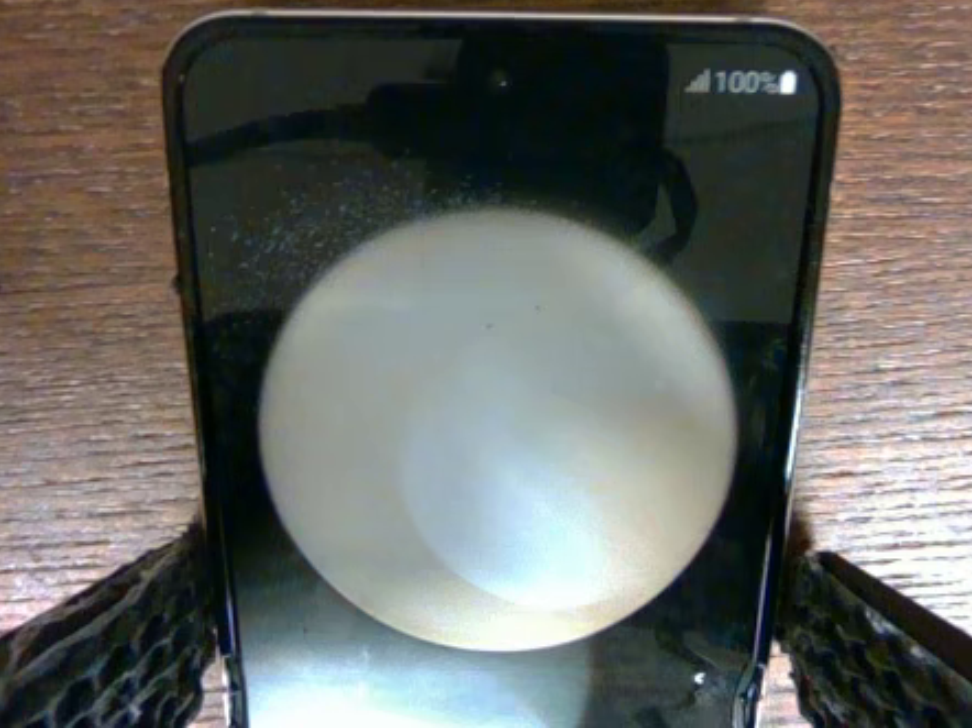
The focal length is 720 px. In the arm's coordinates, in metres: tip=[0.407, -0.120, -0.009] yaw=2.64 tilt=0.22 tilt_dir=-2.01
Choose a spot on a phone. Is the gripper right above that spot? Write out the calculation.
Phone: pixel (361, 122)
Going straight down, the gripper lands at: (508, 585)
Error right in the picture: about -0.015 m
Error up in the picture: about 0.059 m
Picture right, in the arm's axes = (cos(yaw), sin(yaw)) = (cos(2.64), sin(2.64)) = (-0.877, 0.481)
Picture up, in the arm's axes = (-sin(yaw), cos(yaw)) = (-0.481, -0.877)
Move = error right * picture right + error up * picture up = -0.015 * (-0.877, 0.481) + 0.059 * (-0.481, -0.877) = (-0.015, -0.059) m
New position = tip + move = (0.407, -0.120) + (-0.015, -0.059) = (0.392, -0.179) m
Length of the move = sqrt((-0.015)^2 + (-0.059)^2) = 0.061 m
Lined up (within 0.02 m)? 0.061 >= 0.02, so no
